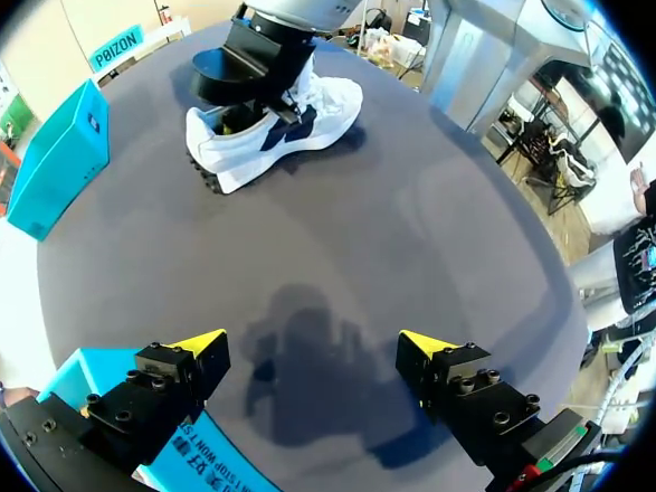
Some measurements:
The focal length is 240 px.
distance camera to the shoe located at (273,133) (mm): 270
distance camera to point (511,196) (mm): 349
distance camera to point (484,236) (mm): 313
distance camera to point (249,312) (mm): 255
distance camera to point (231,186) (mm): 296
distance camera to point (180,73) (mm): 424
